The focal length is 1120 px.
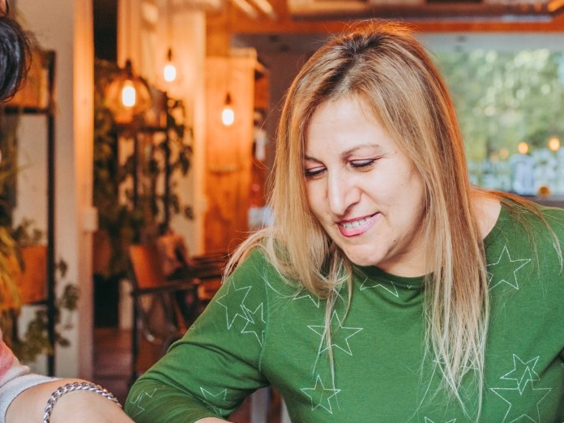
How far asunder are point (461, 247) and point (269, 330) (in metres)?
0.39

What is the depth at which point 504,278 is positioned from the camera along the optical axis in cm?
205

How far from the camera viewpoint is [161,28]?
12.9 metres

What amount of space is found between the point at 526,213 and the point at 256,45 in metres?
12.4

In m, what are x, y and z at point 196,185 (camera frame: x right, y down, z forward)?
(-1.00, -0.30, 13.30)

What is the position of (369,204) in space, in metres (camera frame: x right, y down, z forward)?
(0.16, -0.01, 2.02)

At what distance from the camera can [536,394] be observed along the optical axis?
1.97 m

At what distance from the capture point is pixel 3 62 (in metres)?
1.46

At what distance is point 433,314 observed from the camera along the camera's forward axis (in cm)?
198

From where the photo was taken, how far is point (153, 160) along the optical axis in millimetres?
10738

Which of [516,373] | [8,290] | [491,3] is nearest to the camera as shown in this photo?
[516,373]

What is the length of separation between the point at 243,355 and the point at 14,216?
6.47 metres

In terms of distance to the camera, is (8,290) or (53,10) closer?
(8,290)

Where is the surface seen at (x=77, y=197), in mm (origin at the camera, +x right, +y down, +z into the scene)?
(-1408, -94, 7830)

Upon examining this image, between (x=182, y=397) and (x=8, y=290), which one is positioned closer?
(x=182, y=397)

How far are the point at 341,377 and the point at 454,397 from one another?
20 centimetres

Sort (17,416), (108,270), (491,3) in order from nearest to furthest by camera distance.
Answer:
(17,416) < (108,270) < (491,3)

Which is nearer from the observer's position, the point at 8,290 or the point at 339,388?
the point at 339,388

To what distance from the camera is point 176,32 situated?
13236 mm

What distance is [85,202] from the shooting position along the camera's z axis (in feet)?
26.4

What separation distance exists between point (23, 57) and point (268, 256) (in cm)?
77

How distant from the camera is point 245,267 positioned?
7.14 ft

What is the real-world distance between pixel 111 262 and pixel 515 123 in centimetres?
933
